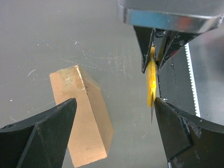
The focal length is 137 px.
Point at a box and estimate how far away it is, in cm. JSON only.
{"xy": [82, 119], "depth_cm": 25.1}
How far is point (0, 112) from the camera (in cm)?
54.3
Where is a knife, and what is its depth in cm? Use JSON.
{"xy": [151, 79], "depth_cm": 14.6}
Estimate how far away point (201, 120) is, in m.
0.087
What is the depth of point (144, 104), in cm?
50.4
